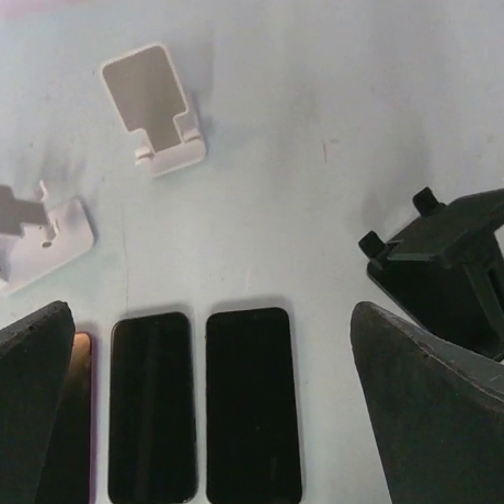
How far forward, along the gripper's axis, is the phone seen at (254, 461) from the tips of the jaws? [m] The phone seen at (254, 461): 0.019 m.
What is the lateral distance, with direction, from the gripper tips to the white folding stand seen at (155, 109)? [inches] Something like 2.1 in to the left.
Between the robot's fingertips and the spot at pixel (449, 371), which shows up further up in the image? In the image, the robot's fingertips appear further up.
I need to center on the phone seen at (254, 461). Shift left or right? right
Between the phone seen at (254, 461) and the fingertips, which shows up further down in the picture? In the picture, the phone seen at (254, 461) appears further down.
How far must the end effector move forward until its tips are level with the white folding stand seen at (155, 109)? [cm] The white folding stand seen at (155, 109): 30.2 cm.
